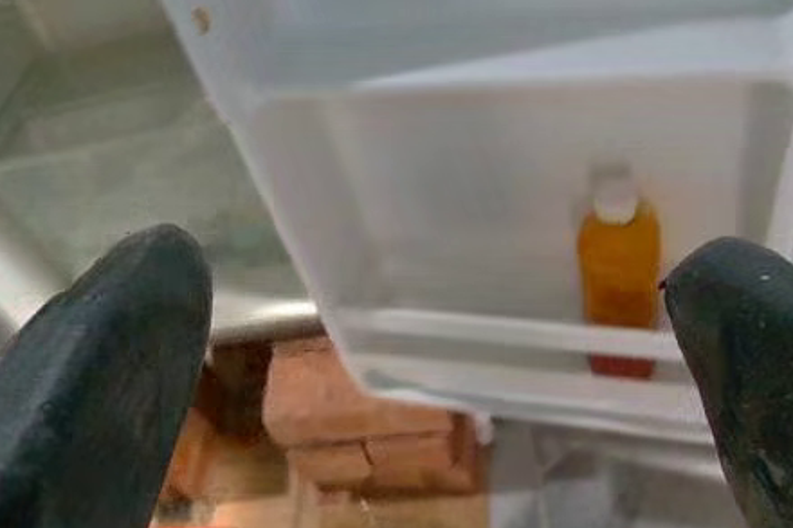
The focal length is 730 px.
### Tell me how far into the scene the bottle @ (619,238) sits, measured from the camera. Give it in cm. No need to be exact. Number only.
52

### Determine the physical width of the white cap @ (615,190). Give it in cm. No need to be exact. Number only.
3

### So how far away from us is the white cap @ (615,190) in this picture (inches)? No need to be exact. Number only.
20

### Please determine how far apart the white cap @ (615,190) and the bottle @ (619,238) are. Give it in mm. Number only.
39

